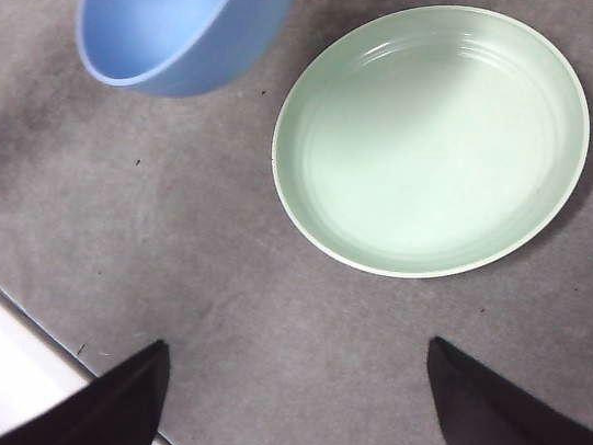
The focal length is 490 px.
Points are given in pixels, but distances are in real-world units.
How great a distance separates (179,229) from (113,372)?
0.290 metres

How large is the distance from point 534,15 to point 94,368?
40.9 centimetres

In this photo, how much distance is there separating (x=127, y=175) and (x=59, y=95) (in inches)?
5.34

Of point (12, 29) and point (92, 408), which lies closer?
point (92, 408)

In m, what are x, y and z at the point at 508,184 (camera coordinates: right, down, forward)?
(0.135, -0.024, 0.316)

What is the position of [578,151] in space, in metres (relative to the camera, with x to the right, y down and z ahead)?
(0.164, -0.041, 0.291)

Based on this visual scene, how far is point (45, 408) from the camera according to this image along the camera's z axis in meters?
0.362

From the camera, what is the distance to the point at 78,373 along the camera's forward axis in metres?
0.365

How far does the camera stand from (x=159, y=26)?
33.8cm

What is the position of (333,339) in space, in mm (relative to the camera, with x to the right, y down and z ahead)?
(24, 76, 318)

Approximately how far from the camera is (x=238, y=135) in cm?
40.1

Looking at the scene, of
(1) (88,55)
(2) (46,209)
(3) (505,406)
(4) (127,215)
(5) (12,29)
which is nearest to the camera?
(3) (505,406)

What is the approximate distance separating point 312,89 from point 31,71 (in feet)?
1.054

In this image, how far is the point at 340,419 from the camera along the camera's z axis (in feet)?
0.980

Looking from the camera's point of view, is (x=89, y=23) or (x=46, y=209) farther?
(x=46, y=209)

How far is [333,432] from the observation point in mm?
297

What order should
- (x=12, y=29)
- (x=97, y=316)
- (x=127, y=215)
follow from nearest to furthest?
(x=97, y=316) → (x=127, y=215) → (x=12, y=29)

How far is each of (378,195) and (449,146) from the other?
0.193 ft

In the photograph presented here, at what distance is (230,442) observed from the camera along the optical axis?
0.314m

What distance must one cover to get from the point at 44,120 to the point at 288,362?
1.123 ft

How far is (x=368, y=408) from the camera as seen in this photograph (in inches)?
11.65

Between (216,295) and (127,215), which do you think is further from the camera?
(127,215)

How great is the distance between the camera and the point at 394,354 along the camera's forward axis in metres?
0.303
